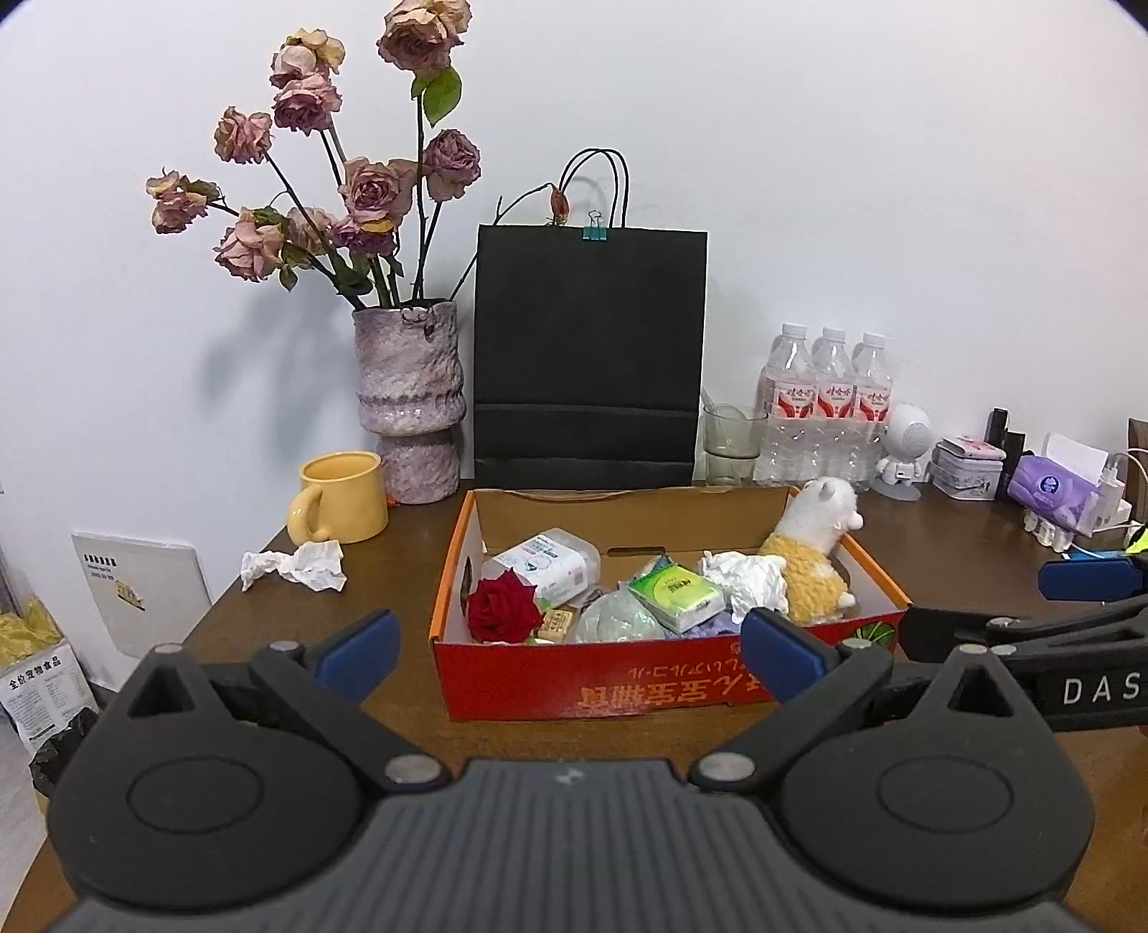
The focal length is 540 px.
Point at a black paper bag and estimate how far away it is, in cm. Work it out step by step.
Location: (589, 358)
Endpoints: (473, 356), (702, 361)
Size in the image = √((702 - 473)² + (361 - 356)²) = 229 px
Actual size ≈ 25.5 cm
Depth = focal length · actual size / size in the image = 540 · 25.5 / 229 = 60.1 cm
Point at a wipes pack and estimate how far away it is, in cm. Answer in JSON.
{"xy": [548, 564], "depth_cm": 44.3}
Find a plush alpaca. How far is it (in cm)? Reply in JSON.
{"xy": [811, 560], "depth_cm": 41.2}
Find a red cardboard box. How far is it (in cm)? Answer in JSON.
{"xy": [646, 689], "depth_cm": 32.5}
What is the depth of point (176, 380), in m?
0.706
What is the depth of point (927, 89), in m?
0.516
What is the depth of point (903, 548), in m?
0.555
